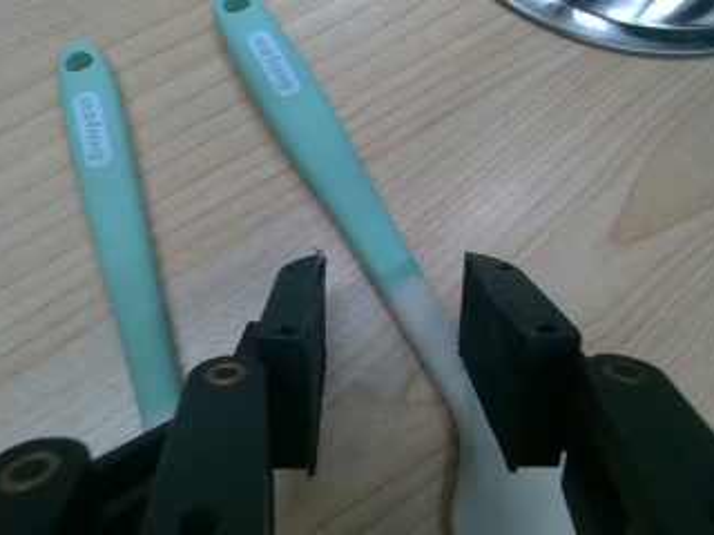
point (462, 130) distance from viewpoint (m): 0.138
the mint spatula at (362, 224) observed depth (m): 0.121
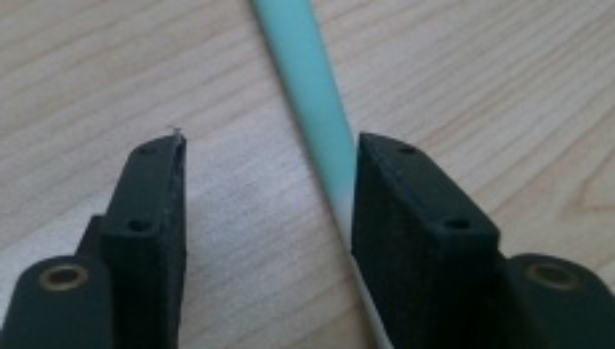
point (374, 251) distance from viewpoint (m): 0.094
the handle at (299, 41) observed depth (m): 0.136
